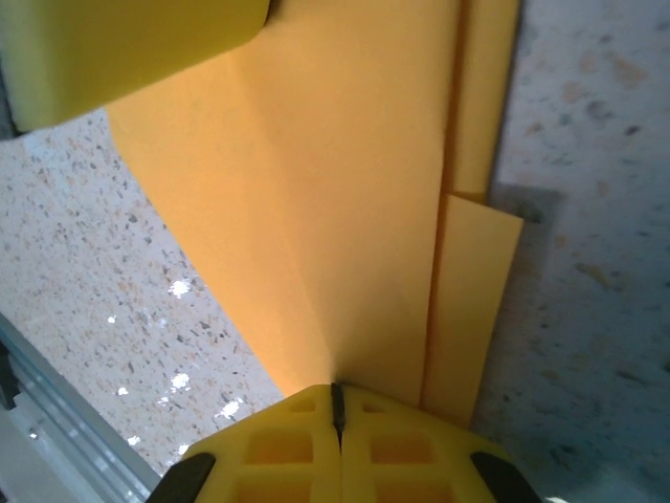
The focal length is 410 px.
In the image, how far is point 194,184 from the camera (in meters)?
0.092

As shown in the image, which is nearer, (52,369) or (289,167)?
(289,167)

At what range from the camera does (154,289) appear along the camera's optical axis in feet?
0.417

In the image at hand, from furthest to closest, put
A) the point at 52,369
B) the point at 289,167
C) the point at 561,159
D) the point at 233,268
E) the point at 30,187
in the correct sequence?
the point at 52,369 → the point at 30,187 → the point at 233,268 → the point at 289,167 → the point at 561,159

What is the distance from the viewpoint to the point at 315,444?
66 mm

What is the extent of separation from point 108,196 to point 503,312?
11.5 cm

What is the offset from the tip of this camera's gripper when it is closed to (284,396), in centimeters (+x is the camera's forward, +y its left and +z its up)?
(1.5, 1.5, -0.2)

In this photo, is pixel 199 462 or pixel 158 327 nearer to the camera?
pixel 199 462

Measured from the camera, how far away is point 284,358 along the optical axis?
0.098 m

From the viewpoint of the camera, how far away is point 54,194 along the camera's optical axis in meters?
0.144

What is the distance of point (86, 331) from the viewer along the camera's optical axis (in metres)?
0.176

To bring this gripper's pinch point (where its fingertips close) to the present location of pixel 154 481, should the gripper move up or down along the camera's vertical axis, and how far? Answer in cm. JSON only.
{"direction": "down", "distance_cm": 7.7}

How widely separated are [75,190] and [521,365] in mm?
139

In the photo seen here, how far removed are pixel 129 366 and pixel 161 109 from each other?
0.115m

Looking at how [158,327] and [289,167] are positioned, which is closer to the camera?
[289,167]

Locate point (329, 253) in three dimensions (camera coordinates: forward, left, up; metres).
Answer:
(0.075, 0.001, 0.000)

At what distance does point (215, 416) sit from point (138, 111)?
9.6 cm

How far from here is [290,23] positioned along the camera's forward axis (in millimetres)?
62

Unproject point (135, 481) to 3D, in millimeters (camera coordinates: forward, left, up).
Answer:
(217, 107, -121)

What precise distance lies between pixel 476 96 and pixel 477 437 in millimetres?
53

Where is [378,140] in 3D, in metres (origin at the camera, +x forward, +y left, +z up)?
(0.061, -0.006, 0.017)

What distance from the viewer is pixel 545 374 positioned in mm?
64

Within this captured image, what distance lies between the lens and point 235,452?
0.209 feet

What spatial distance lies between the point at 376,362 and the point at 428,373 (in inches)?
0.42

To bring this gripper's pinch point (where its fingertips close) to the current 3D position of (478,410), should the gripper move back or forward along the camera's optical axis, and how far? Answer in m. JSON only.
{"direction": "back", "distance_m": 0.019}

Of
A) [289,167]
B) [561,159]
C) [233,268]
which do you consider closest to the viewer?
[561,159]

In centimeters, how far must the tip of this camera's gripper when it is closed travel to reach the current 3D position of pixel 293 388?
1.5
